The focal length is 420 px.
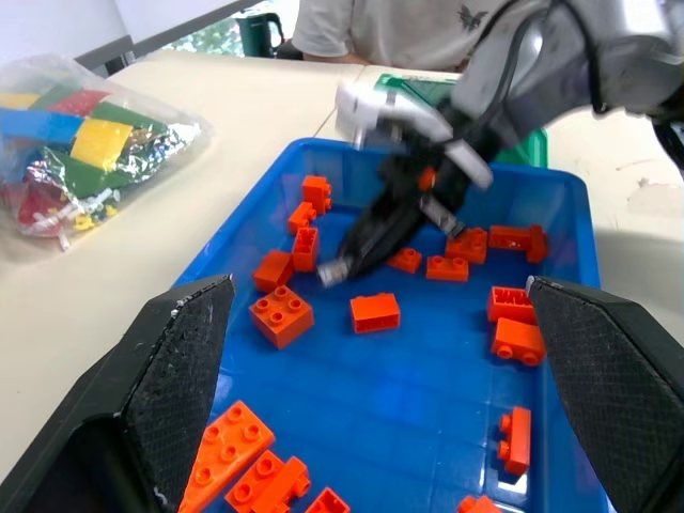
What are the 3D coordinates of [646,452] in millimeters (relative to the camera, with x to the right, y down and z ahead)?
(46, 29, 63)

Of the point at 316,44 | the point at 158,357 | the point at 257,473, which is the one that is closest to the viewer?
the point at 158,357

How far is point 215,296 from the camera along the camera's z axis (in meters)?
0.09

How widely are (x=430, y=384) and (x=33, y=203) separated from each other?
37.6cm

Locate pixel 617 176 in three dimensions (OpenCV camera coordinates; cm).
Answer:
(28.7, -8.5, 43.3)

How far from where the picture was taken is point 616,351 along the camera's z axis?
70mm

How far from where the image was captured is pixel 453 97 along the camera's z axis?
0.28 metres

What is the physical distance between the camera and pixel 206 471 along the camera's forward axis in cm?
20.7

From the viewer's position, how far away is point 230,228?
28.1 cm

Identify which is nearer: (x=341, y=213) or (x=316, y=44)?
(x=341, y=213)

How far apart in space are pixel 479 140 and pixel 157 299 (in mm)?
237

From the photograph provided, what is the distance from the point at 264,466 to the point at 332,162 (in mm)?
250

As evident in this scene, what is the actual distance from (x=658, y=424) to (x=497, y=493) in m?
0.18

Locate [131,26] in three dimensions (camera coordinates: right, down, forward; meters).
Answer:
(-0.438, -0.491, 0.884)

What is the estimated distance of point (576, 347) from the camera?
82 millimetres

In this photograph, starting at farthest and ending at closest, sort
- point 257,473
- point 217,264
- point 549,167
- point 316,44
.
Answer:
point 316,44 > point 549,167 > point 217,264 > point 257,473

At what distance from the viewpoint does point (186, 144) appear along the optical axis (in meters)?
0.47

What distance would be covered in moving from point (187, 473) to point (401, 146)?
21.8cm

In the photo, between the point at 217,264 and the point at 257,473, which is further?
the point at 217,264

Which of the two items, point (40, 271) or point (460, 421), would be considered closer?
point (460, 421)

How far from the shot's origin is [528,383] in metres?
0.25

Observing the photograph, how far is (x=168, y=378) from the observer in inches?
2.64

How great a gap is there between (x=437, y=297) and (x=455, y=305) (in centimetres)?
1.4
